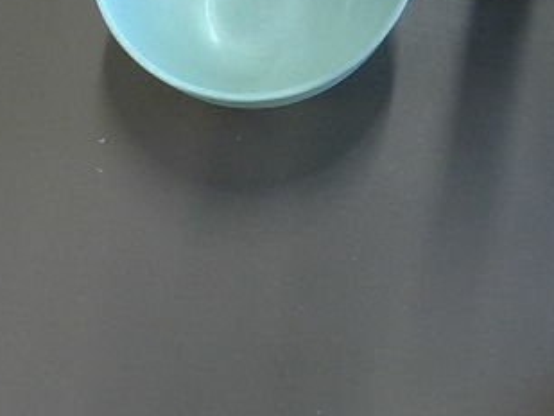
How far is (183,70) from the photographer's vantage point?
1.182 feet

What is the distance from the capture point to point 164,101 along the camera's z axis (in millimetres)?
391

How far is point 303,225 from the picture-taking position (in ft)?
1.222

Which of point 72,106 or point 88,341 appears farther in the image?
point 72,106

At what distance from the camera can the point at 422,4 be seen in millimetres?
389

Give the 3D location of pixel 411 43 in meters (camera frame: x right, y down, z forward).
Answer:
(0.061, -0.074, 0.385)

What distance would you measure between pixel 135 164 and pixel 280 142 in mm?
68

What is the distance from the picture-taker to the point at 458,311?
35.8 cm

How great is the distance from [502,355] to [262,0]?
191mm

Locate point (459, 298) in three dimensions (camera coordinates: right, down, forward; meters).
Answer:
(0.079, 0.039, 0.359)

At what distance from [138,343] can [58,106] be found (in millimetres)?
119

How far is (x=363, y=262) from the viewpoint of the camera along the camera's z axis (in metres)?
0.366

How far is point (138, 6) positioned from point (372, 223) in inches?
5.38

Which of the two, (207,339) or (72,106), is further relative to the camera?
(72,106)

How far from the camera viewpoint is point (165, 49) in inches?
14.28

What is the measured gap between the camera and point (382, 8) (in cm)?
34.3

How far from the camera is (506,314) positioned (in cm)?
35.6

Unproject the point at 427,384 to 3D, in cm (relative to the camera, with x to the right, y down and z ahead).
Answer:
(6.5, 7.6, 35.3)

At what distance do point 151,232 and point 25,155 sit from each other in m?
0.072

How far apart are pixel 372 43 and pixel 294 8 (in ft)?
0.249
